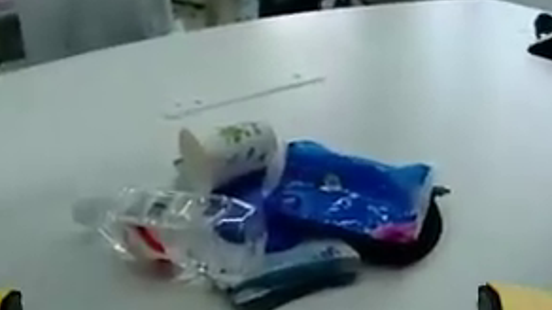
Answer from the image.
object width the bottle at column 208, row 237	0.06 m.
